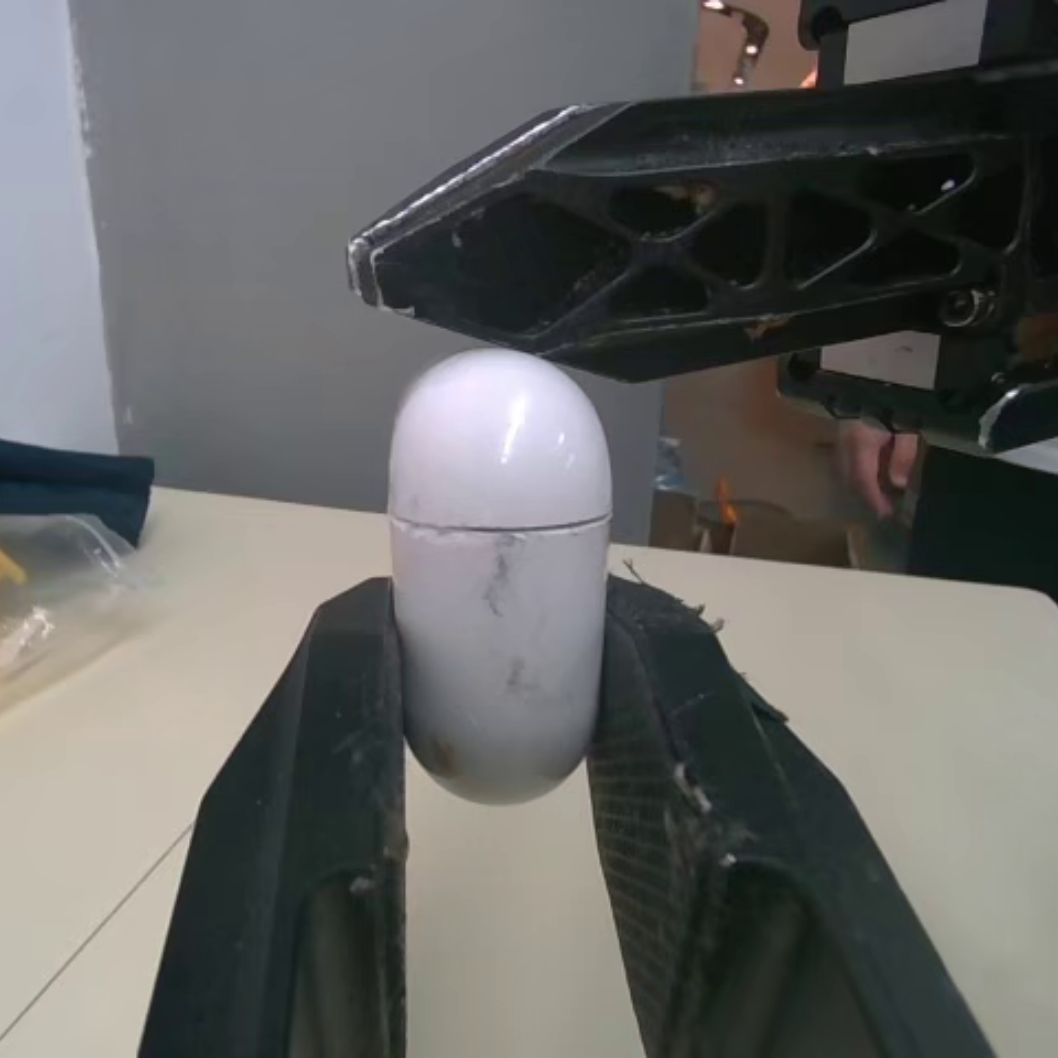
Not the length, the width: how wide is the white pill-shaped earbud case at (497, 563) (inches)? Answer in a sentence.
To fit around the white pill-shaped earbud case at (497, 563), the fingers should spread 0.8 in.
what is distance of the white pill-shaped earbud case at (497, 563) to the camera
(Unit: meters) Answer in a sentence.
Looking through the camera, the white pill-shaped earbud case at (497, 563) is about 0.076 m away.
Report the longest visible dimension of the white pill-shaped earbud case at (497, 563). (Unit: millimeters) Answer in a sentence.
End to end, the white pill-shaped earbud case at (497, 563) spans about 43 mm.
